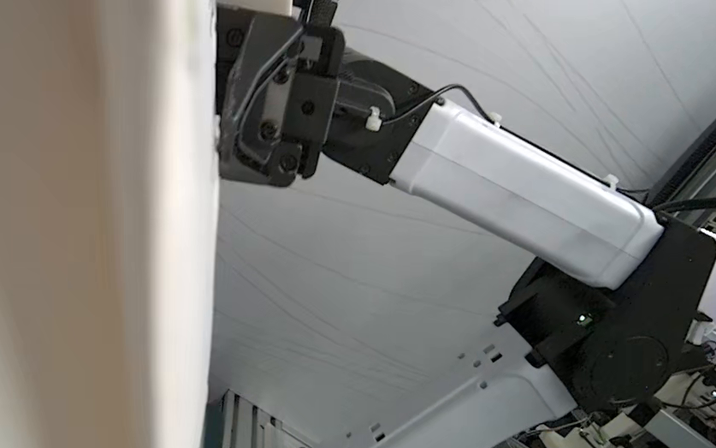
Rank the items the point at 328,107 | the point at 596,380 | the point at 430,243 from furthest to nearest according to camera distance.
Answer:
the point at 430,243 > the point at 596,380 > the point at 328,107

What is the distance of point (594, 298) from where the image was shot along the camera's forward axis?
0.467 metres

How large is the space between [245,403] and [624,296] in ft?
1.674

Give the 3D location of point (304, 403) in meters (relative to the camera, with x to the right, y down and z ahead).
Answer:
(-0.080, 0.238, 0.831)

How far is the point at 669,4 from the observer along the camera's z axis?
0.749m

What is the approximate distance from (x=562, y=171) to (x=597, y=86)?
1.241ft

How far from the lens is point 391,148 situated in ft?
1.185

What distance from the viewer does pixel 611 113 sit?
77.3 cm

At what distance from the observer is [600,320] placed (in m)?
0.464

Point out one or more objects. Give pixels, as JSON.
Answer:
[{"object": "bag", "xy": [30, 185]}]

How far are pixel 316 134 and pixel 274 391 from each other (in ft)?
1.986

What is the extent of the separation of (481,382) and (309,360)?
371 millimetres

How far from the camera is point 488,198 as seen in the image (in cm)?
40.4

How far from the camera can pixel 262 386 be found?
814 millimetres

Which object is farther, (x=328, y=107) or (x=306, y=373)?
(x=306, y=373)

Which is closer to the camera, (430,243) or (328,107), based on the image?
(328,107)

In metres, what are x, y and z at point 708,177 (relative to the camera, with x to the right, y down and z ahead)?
(0.356, -0.045, 0.786)

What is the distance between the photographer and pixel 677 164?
2.631 ft
